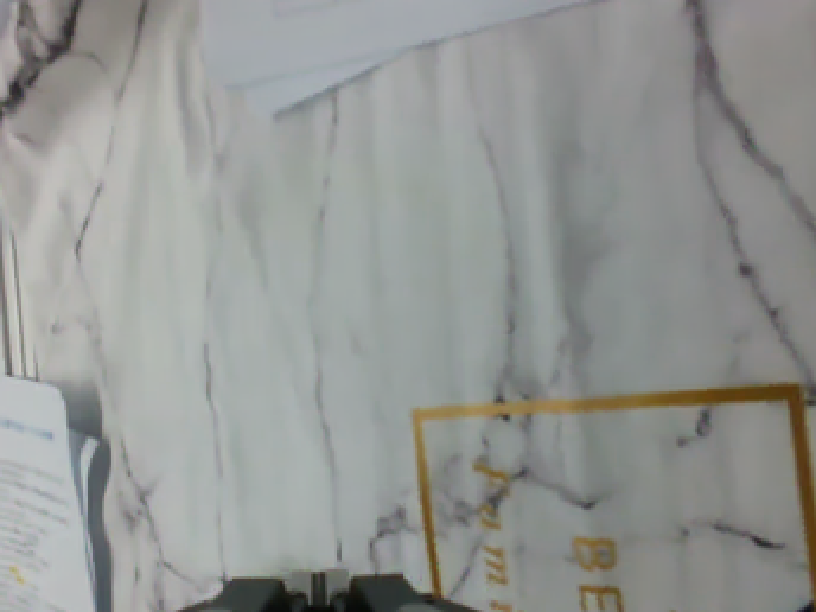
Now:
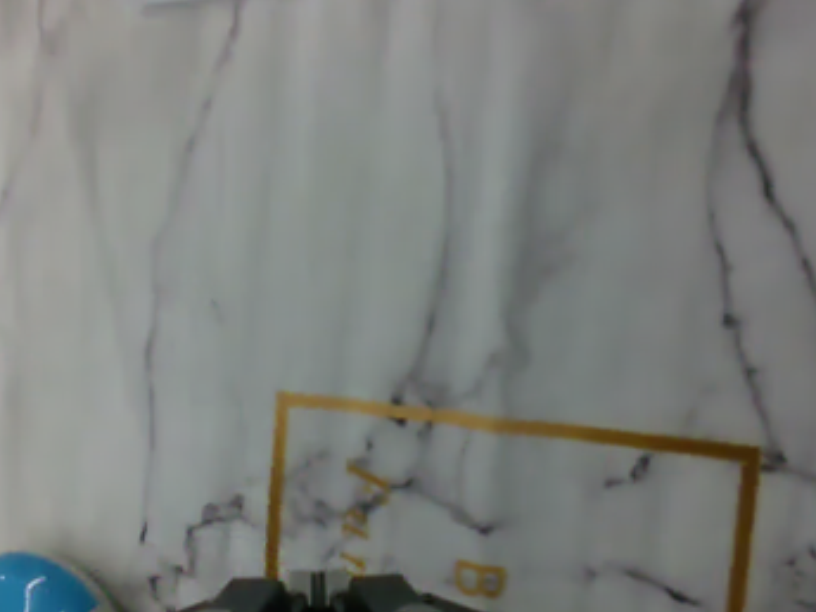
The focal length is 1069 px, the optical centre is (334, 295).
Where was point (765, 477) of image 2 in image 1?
[810, 412]
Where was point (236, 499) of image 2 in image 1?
[398, 510]
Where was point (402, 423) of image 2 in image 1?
[507, 419]
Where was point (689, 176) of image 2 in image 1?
[683, 149]
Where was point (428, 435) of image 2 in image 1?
[529, 425]
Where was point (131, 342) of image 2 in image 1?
[305, 388]
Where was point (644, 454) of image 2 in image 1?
[703, 409]
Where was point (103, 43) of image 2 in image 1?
[252, 154]
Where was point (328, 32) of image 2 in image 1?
[396, 102]
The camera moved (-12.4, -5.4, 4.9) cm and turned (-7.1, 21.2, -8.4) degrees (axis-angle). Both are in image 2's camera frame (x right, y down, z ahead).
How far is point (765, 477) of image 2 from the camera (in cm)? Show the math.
Same point in image 1: (810, 412)
Lens distortion: small
With the camera's turn undone = (810, 412) rotated by (7.1, -21.2, 8.4) degrees = (375, 308)
Disparity in x = 375 - 765 = -390 px
Pixels from centre = 375 - 334 = 41 px
Depth = (focal length * move right - pixels from centre * move ahead) / disparity = (1069 * (-12.4) - 41 * 4.9) / (-390) = (-13255.6 - 200.9) / (-390) = -13456.5 / (-390) = 34.5 cm
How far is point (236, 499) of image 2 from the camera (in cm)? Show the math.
Same point in image 1: (398, 510)
Lens distortion: small
With the camera's turn undone = (398, 510) rotated by (7.1, -21.2, 8.4) degrees = (-29, 359)
Disparity in x = -29 - 236 = -265 px
Pixels from centre = -29 - 334 = -363 px
Depth = (focal length * move right - pixels from centre * move ahead) / disparity = (1069 * (-12.4) - (-363) * 4.9) / (-265) = (-13255.6 - (-1778.7)) / (-265) = -11476.9 / (-265) = 43.3 cm
